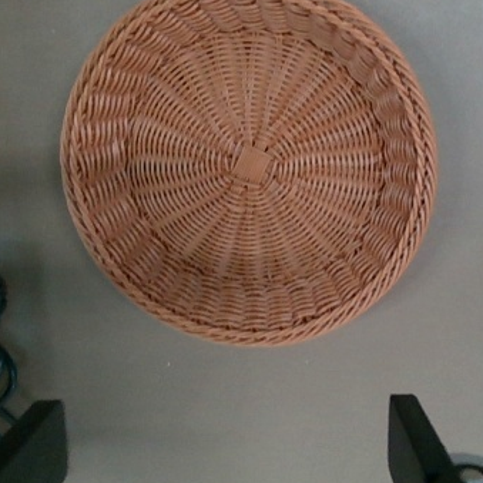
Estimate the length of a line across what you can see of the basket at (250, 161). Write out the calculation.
True size ≈ 28.8 cm
Opposite edges: (61, 158), (435, 158)
Size in pixels = 435 - 61 = 374 px
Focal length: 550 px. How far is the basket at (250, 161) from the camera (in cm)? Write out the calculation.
Distance from the camera = focal length · true size / size in pixels = 550 · 28.8 / 374 = 42.4 cm
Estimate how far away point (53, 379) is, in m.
0.55
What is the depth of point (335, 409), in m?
0.54
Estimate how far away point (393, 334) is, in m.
0.52
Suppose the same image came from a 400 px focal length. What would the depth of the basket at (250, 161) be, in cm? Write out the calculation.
Distance from the camera = focal length · true size / size in pixels = 400 · 28.8 / 374 = 30.8 cm
